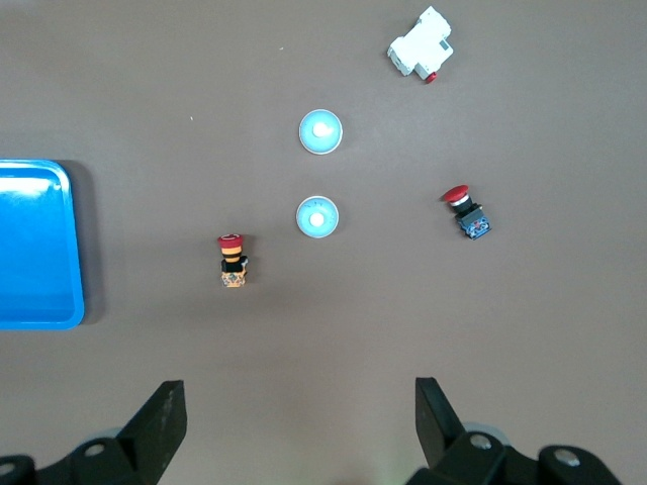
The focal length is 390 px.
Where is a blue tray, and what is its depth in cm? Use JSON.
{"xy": [41, 293], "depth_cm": 63.0}
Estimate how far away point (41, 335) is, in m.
0.647
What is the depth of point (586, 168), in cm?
58.3
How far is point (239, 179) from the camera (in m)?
0.596
